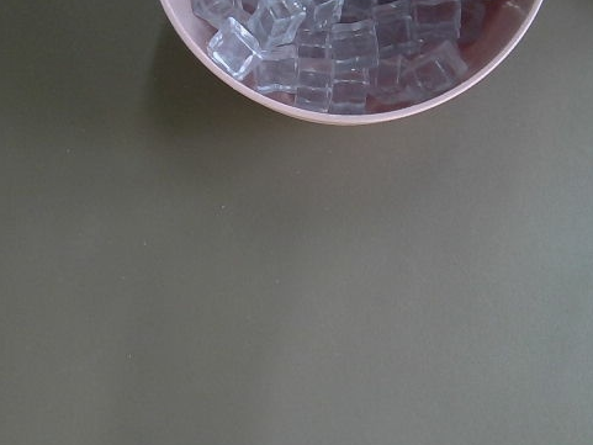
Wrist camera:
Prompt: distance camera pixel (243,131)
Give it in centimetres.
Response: Estimated at 36.5cm.

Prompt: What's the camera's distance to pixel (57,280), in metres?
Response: Maybe 0.362m.

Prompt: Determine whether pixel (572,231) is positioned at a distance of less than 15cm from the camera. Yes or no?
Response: no

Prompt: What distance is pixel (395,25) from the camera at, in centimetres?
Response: I'd say 31.0cm.

